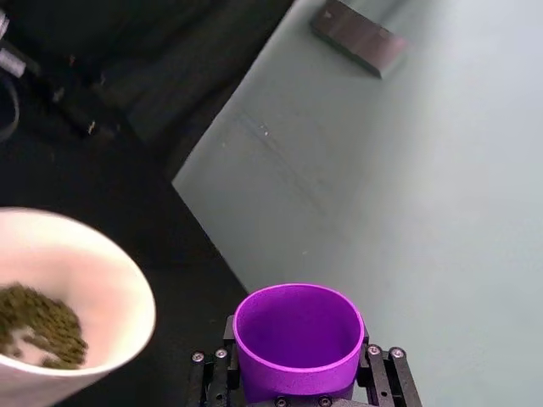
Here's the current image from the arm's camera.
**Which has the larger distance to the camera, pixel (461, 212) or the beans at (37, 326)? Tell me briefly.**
Pixel (461, 212) is further away.

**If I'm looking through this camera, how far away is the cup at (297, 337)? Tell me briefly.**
Maybe 16.2 cm.

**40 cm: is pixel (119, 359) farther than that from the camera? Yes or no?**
no

